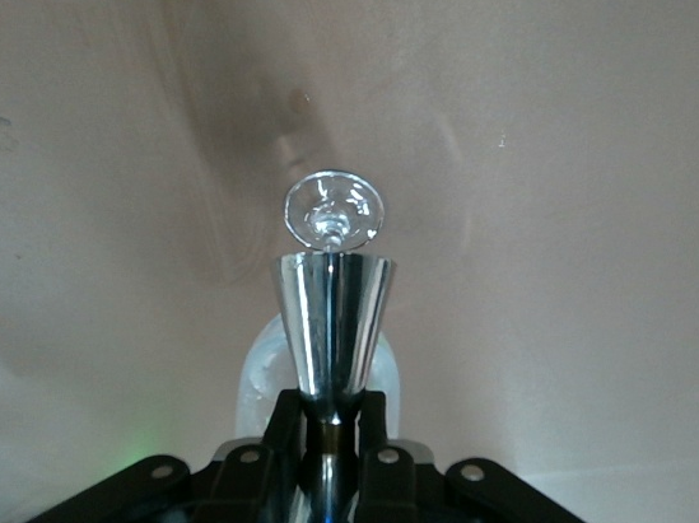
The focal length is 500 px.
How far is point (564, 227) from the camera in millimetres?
349

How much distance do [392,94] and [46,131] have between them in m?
0.215

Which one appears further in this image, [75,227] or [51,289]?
[51,289]

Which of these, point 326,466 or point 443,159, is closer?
point 326,466

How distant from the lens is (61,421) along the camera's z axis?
545 mm

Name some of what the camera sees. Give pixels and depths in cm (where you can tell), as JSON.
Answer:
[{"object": "glass", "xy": [334, 210]}, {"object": "cup", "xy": [334, 317], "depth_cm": 14.0}]

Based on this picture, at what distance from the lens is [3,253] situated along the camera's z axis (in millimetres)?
378

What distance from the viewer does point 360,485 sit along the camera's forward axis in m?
0.107

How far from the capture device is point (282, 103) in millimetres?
291

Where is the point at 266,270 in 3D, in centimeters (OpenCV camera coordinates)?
(-6.4, 0.7, 38.5)

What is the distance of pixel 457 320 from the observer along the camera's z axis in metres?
0.420

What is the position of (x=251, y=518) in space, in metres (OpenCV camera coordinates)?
(-0.018, 0.047, 0.091)

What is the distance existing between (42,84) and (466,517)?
12.38 inches

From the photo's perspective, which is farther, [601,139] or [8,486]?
[8,486]

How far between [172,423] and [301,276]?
1.553 ft

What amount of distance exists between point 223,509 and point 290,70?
0.240 meters

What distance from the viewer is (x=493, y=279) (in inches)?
15.21

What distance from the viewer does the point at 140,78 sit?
28.3 cm
